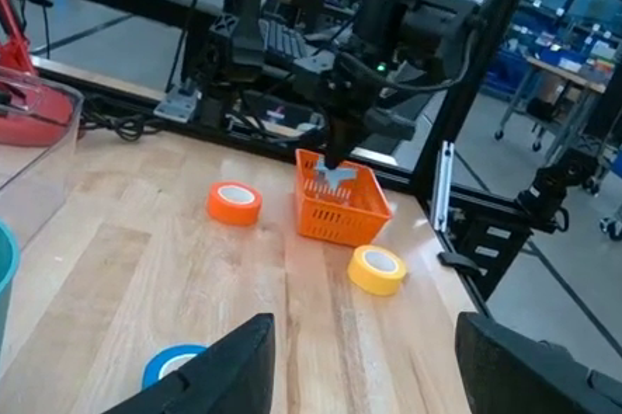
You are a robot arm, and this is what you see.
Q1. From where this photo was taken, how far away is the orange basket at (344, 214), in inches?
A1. 20.7 inches

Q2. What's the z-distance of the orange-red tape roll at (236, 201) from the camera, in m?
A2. 0.514 meters

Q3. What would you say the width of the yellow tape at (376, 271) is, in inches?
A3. 2.2 inches

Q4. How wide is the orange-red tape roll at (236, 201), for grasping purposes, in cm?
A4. 6.0 centimeters

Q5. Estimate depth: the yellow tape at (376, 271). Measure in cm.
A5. 48.2 centimeters

